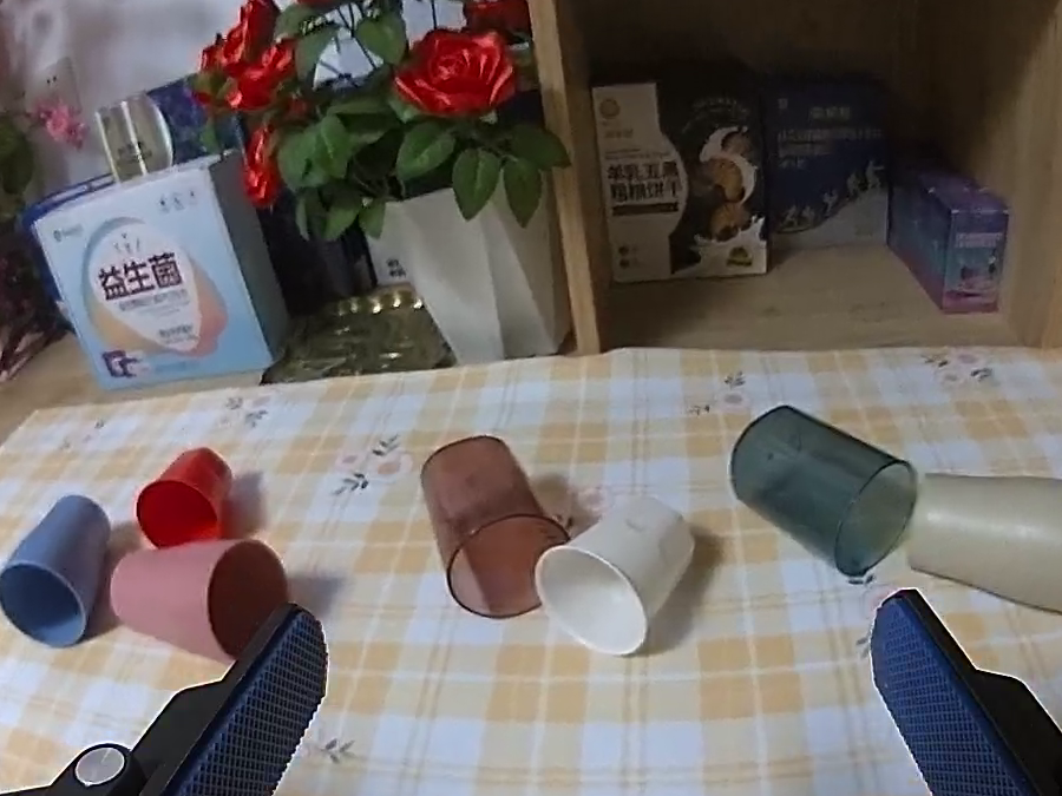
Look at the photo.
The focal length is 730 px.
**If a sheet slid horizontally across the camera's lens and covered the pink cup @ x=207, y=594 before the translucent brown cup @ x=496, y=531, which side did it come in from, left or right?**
left

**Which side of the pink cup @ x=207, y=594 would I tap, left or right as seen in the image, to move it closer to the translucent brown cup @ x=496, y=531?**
left

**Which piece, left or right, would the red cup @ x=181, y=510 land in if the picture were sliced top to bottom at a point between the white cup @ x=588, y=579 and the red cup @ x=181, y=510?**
left

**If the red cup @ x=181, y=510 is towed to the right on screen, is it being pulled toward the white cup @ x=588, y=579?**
yes

